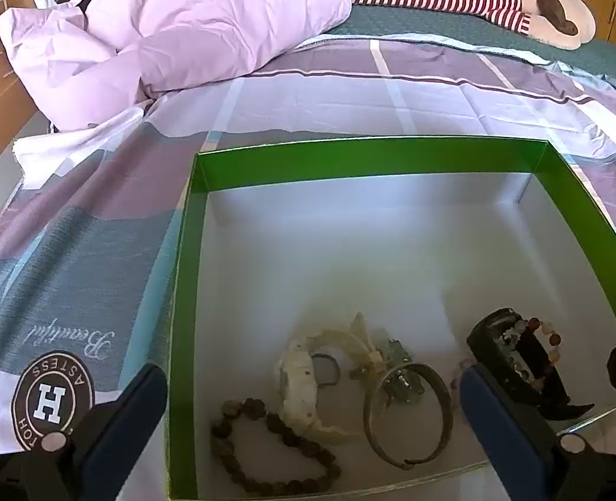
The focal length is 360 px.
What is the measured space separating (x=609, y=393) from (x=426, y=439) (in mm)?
150

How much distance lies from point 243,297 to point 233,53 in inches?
13.61

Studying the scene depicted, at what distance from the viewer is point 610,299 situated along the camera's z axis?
7.29 inches

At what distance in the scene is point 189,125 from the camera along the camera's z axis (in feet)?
1.248

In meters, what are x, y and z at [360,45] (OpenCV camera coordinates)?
(0.085, -0.338, 0.525)

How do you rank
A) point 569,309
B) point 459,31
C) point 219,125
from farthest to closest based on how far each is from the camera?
point 459,31 > point 219,125 > point 569,309

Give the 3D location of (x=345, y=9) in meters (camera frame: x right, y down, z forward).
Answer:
(0.064, -0.427, 0.538)

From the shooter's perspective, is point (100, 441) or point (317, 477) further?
point (317, 477)

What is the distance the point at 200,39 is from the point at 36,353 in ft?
1.287

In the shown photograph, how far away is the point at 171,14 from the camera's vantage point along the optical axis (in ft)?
1.288

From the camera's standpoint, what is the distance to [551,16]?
0.613 meters

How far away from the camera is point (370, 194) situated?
270 millimetres

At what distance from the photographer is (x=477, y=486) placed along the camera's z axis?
15.9 cm

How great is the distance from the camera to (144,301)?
239 mm

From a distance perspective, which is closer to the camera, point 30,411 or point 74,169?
point 30,411

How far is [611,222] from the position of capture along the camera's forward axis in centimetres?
28.2

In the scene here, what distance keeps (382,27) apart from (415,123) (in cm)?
38.3

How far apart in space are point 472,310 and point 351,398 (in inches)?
4.11

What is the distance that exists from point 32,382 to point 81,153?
242mm

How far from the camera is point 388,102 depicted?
1.341ft

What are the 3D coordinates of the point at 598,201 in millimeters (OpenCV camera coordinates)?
(316, -57, 301)

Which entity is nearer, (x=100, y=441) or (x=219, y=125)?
(x=100, y=441)

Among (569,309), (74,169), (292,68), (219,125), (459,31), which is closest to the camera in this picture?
(569,309)
